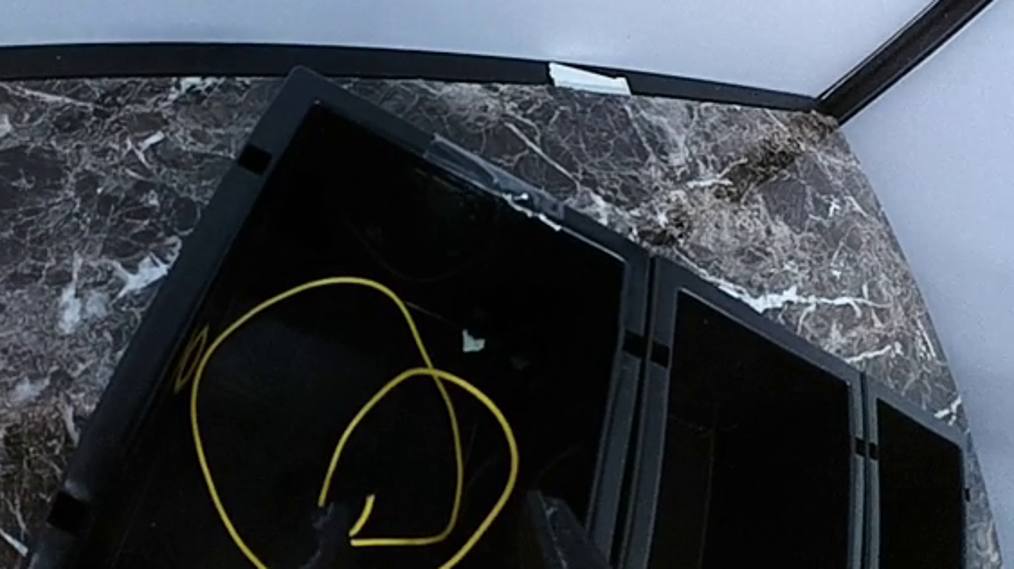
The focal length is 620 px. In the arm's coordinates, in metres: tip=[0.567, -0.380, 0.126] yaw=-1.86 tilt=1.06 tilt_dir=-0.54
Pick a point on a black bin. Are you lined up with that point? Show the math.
Black bin: pixel (744, 528)
Where the gripper would land, going straight down: (302, 542)
Error right in the image ≈ 0.175 m
Error up in the image ≈ -0.004 m
Image right, in the arm's axes = (cos(yaw), sin(yaw)) = (cos(-1.86), sin(-1.86)) = (-0.285, -0.958)
Image up, in the arm's axes = (-sin(yaw), cos(yaw)) = (0.958, -0.285)
Move = error right × image right + error up × image up = 0.175 × (-0.285, -0.958) + (-0.004) × (0.958, -0.285) = (-0.054, -0.167) m
Target = tip + move = (0.567, -0.380) + (-0.054, -0.167) = (0.513, -0.547) m
Length of the move = √((-0.054)² + (-0.167)²) = 0.176 m
Lined up (within 0.02 m)? 0.176 ≥ 0.02, so no
